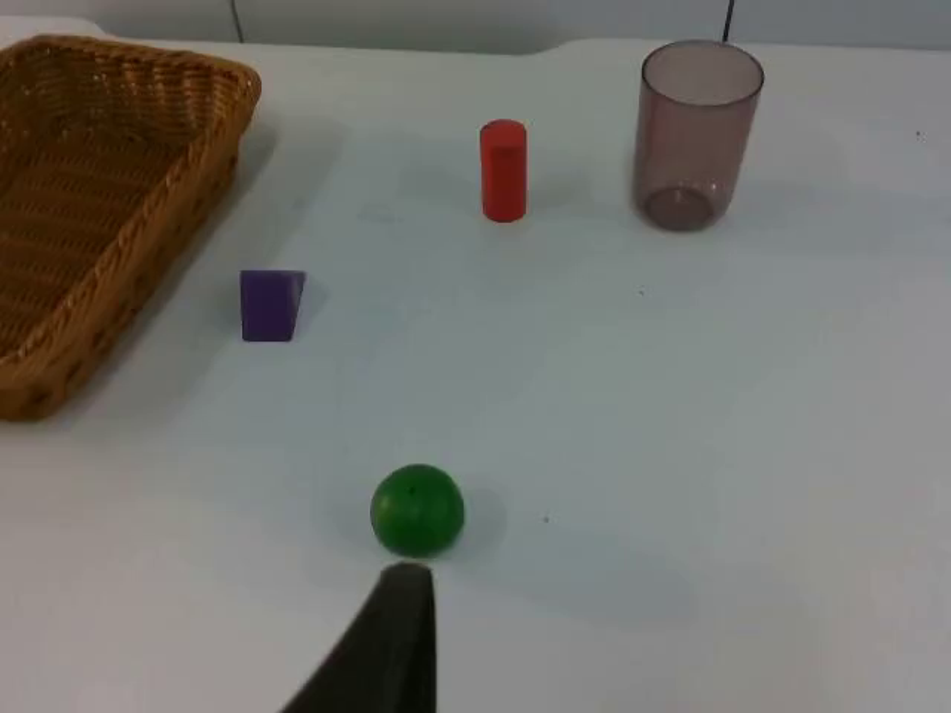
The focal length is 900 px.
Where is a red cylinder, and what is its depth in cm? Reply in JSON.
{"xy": [504, 170], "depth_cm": 55.9}
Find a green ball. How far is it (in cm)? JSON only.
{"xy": [418, 510], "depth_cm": 41.3}
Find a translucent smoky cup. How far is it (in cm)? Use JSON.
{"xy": [697, 134], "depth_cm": 52.1}
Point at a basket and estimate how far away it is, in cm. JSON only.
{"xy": [104, 208], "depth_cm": 60.1}
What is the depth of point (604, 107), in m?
0.66
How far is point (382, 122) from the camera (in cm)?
66.4
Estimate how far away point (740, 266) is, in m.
0.55
